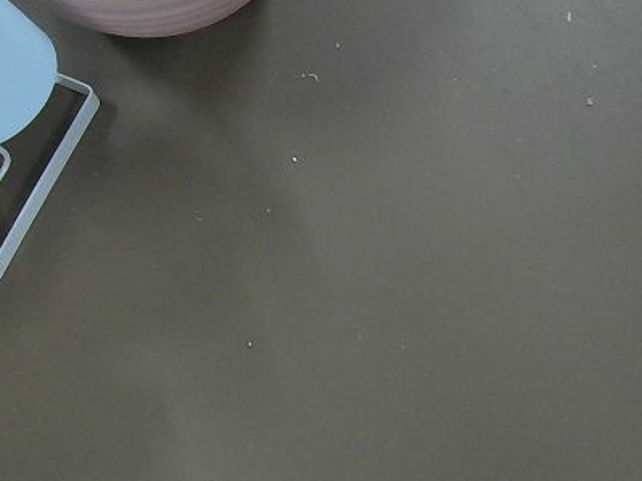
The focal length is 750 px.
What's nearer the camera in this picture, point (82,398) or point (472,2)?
point (82,398)

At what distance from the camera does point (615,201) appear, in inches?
approx. 16.9 in

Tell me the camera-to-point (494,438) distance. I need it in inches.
approx. 15.4 in

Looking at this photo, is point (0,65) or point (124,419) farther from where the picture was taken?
point (124,419)

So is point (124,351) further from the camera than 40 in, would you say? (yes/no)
no

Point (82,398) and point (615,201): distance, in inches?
approx. 12.5 in

